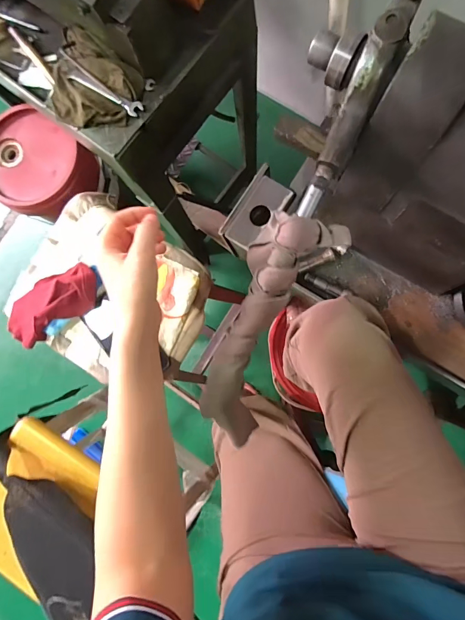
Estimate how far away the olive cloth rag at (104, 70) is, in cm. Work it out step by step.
Edges: (78, 26), (78, 129)
Physical size ~ 16.5 cm
Size in the image = 129 - 26 = 103 px
Focal length ~ 350 px
Depth = focal length * physical size / size in the image = 350 * 16.5 / 103 = 56.1 cm
